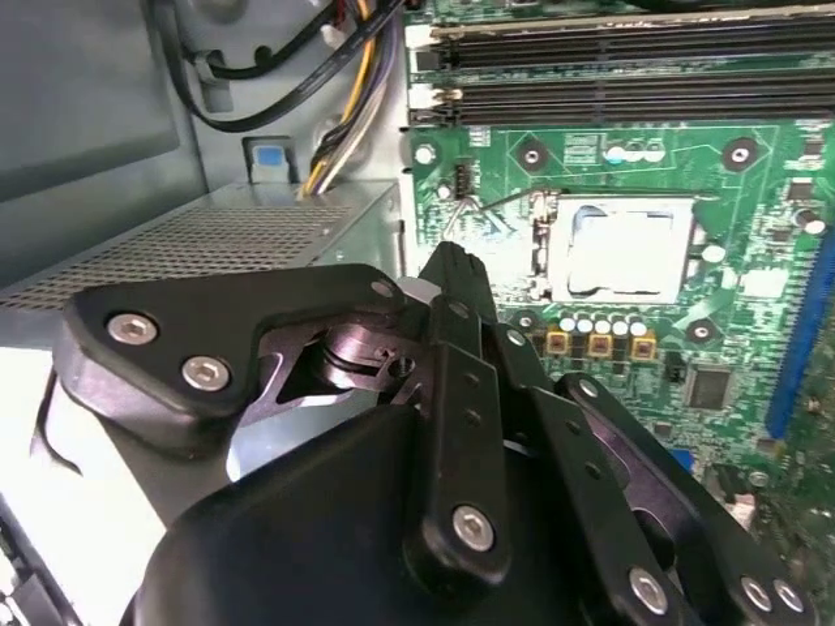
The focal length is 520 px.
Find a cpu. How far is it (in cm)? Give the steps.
Position in the image: (628, 247)
Endpoints: (550, 247), (688, 250)
Apparent size = √((688 − 550)² + (250 − 247)²) = 138 px
Physical size ≈ 5.4 cm
Depth = focal length × physical size / apparent size = 520 × 5.4 / 138 = 20.3 cm
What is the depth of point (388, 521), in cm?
6.7
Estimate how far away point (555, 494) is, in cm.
8.1
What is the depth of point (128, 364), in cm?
6.6
